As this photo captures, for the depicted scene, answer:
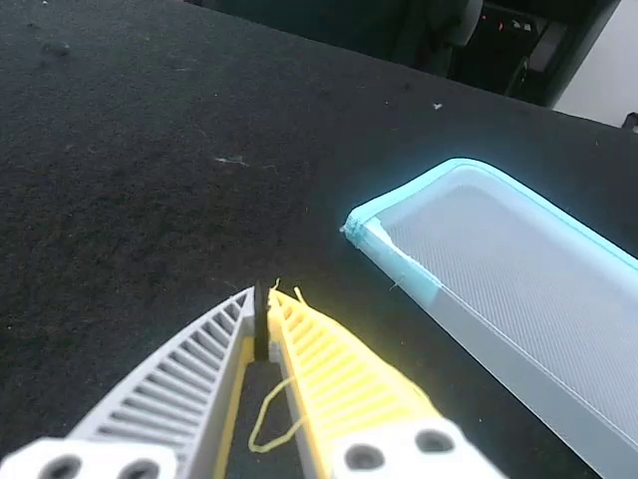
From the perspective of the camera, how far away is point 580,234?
28.0cm

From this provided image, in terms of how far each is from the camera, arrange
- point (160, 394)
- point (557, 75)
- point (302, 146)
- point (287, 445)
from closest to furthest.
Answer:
point (160, 394) → point (287, 445) → point (302, 146) → point (557, 75)

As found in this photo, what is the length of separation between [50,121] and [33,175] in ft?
0.185

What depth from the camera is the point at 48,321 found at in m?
0.218

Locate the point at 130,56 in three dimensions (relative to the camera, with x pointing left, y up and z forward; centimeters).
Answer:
(15.0, 14.9, 38.4)

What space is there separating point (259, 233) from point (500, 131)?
234mm

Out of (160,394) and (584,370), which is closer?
(160,394)

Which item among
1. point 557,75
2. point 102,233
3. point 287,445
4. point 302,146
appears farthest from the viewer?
point 557,75

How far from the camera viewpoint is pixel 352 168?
32.4 centimetres

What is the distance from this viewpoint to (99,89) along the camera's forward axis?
348 millimetres

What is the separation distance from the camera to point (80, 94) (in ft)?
1.117

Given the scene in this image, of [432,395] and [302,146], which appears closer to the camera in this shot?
[432,395]

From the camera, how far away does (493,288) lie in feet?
0.819

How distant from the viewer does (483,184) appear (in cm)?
32.4

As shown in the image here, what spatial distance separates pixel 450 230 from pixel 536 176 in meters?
0.113

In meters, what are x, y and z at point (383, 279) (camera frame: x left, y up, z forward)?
(-0.043, -0.027, 0.261)

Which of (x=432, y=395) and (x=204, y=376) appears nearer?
(x=204, y=376)

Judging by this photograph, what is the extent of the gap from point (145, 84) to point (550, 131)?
0.339m

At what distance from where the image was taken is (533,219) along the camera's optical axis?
294 millimetres

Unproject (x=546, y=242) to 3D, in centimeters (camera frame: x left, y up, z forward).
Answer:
(-14.9, -0.6, 28.3)

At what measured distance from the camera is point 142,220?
267 millimetres

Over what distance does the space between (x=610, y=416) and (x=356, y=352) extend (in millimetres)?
170

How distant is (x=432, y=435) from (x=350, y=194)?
236mm
